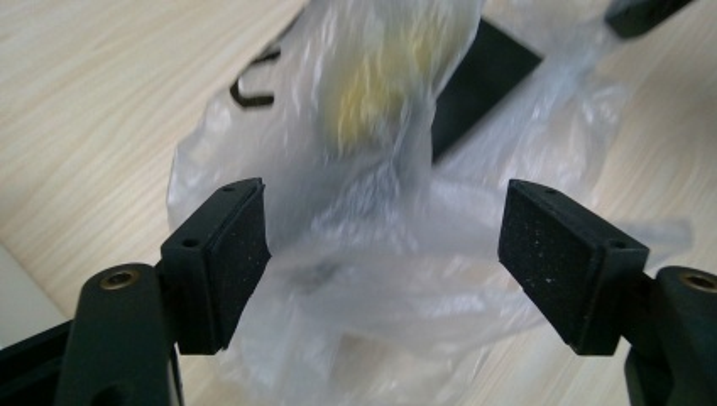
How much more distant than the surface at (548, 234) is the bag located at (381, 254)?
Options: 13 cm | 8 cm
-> 13 cm
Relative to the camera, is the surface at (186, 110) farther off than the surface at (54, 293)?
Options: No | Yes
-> Yes
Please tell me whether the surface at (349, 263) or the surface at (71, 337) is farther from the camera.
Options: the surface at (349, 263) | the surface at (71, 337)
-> the surface at (349, 263)
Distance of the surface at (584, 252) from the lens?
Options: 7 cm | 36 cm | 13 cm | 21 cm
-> 7 cm
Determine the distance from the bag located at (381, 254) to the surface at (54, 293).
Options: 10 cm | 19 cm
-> 19 cm
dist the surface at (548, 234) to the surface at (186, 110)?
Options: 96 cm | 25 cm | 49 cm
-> 25 cm
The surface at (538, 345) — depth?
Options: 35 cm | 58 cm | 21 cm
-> 21 cm
